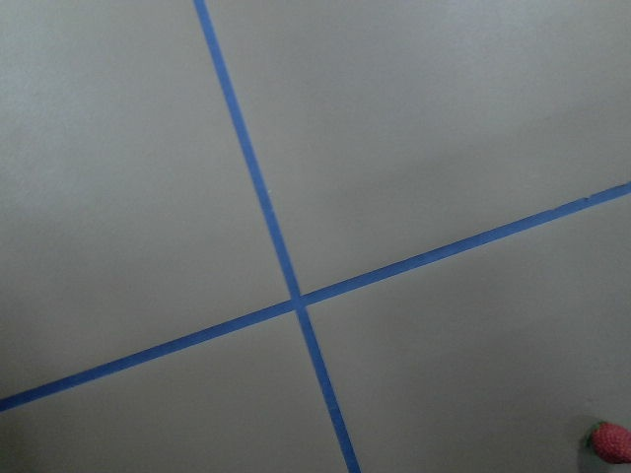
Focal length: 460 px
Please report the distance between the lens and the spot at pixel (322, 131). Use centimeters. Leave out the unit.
41
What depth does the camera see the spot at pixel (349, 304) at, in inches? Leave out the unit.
16
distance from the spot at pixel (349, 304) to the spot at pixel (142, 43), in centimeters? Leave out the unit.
30
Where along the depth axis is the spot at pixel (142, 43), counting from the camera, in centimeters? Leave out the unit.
42
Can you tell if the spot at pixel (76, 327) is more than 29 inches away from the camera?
no
